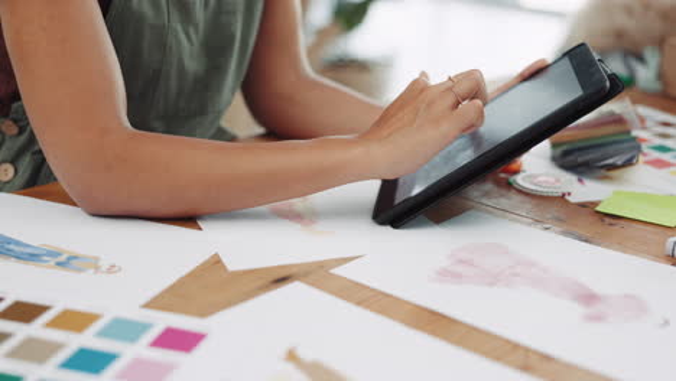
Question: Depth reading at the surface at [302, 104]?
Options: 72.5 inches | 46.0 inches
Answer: 46.0 inches

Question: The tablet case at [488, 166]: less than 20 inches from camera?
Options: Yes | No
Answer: No

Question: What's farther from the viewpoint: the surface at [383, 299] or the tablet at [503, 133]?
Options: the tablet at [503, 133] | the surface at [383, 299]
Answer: the tablet at [503, 133]

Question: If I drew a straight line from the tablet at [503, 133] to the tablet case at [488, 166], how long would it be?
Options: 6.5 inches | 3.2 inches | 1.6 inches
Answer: 1.6 inches

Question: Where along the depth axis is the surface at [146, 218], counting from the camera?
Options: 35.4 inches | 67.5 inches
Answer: 35.4 inches

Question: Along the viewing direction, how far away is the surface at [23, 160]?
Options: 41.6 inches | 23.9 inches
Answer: 41.6 inches

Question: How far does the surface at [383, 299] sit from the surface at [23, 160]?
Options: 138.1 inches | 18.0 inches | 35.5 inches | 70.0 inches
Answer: 18.0 inches

